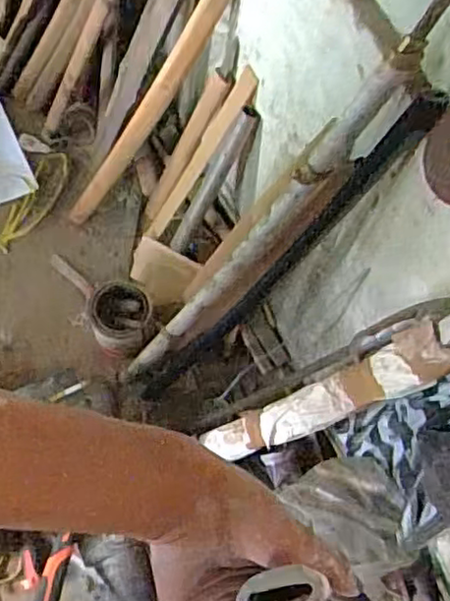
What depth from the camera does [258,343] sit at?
1.23 meters

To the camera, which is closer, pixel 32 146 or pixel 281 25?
pixel 281 25

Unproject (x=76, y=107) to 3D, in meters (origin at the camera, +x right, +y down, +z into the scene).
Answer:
(-0.305, -0.391, 1.365)

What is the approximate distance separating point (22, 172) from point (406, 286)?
87.6 centimetres

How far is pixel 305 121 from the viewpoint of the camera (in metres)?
0.98

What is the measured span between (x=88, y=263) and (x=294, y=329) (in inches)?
17.18

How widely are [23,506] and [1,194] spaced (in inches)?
45.99

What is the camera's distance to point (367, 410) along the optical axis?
86.3cm

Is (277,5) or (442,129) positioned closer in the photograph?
(442,129)

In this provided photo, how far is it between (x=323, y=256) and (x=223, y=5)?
1.380 ft

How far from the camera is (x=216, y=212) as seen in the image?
131.0 centimetres

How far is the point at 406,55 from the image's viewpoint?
2.283 ft

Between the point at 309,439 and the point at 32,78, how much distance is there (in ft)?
3.07

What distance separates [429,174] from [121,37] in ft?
2.51

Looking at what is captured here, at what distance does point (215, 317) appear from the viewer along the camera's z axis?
3.526 ft

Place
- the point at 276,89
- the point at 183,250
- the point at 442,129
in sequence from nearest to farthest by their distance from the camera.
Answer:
1. the point at 442,129
2. the point at 276,89
3. the point at 183,250

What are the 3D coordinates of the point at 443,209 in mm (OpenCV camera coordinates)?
(236, -98, 736)

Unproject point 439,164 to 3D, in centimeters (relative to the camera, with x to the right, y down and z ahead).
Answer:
(22.7, -14.2, 72.3)

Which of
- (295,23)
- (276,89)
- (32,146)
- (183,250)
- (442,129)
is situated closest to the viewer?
(442,129)

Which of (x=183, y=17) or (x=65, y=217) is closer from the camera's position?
(x=183, y=17)

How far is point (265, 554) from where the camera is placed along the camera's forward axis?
321mm

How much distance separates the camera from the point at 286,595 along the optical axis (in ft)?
0.99

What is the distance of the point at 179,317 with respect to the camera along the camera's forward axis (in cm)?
107.3
